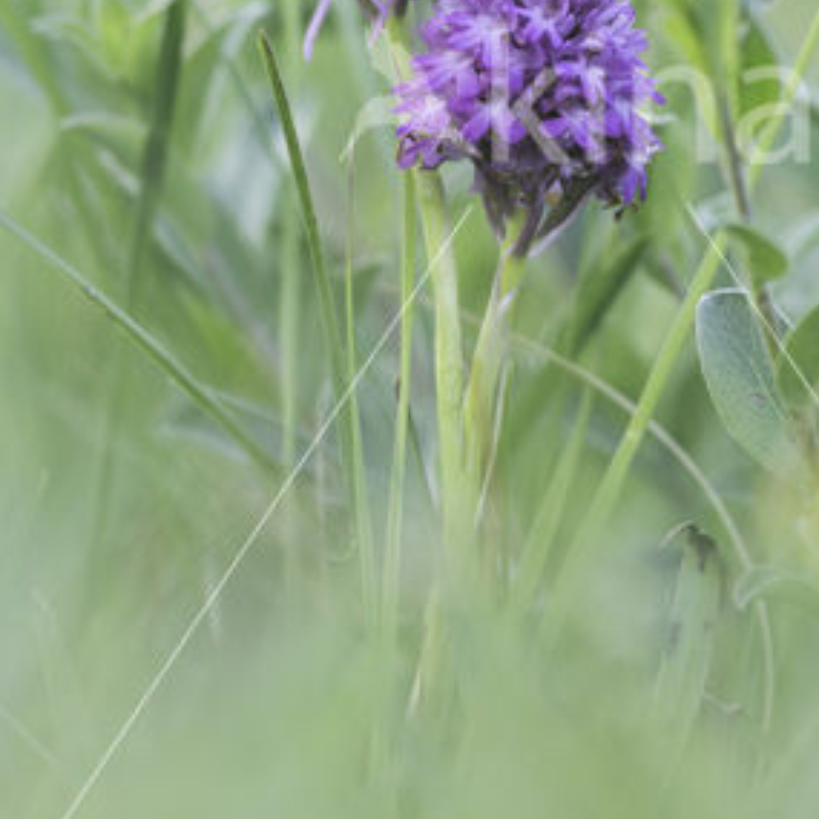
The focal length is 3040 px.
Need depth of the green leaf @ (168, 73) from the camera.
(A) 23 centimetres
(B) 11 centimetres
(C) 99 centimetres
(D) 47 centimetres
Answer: D
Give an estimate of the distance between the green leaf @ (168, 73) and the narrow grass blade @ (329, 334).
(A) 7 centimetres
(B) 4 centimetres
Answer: A
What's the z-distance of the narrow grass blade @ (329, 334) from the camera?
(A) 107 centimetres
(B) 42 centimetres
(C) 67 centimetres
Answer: B
